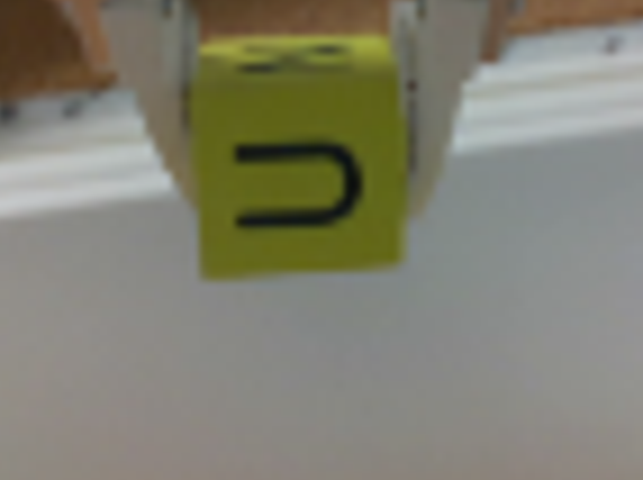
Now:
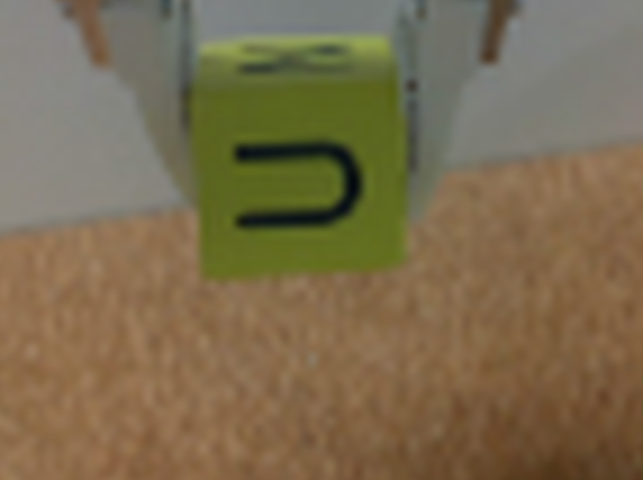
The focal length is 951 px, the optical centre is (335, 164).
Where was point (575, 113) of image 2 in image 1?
out of view
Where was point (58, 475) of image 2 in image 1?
out of view
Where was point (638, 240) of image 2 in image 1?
out of view
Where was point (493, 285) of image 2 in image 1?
out of view
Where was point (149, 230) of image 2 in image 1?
out of view
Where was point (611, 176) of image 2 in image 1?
out of view
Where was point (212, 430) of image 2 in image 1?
out of view
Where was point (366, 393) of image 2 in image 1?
out of view
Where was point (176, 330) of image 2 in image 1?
out of view
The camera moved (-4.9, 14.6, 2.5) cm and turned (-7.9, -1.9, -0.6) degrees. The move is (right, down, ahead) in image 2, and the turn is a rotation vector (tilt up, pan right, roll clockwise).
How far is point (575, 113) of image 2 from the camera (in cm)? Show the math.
In image 1: out of view, so can't triangulate
Depth ~ 37.9 cm
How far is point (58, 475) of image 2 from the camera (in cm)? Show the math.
In image 1: out of view, so can't triangulate
Depth ~ 29.0 cm
